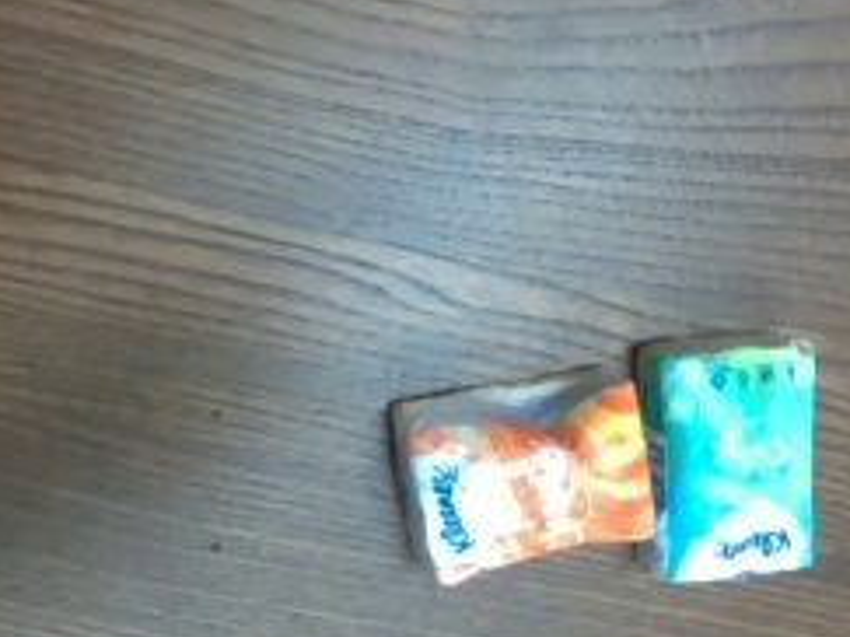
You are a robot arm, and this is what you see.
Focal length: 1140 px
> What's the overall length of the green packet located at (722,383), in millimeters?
76 mm.
